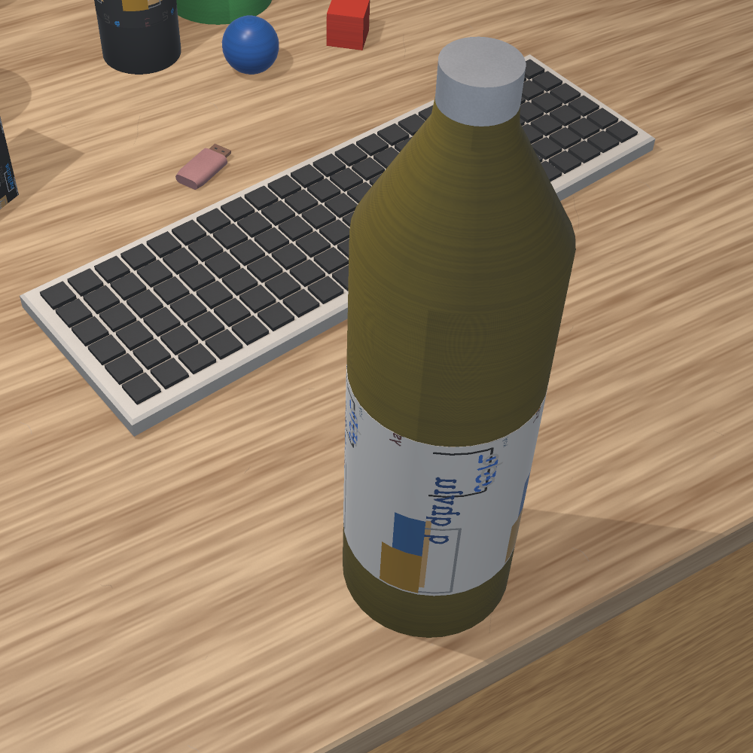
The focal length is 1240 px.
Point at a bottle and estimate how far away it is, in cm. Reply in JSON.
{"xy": [449, 351], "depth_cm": 46.7}
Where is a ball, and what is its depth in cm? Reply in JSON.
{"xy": [250, 44], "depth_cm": 90.9}
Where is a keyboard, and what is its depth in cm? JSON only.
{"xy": [274, 260], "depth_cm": 78.6}
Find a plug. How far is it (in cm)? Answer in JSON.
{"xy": [203, 166], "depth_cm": 85.4}
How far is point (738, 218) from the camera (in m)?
0.848
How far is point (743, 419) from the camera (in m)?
0.728
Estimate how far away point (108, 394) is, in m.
0.709
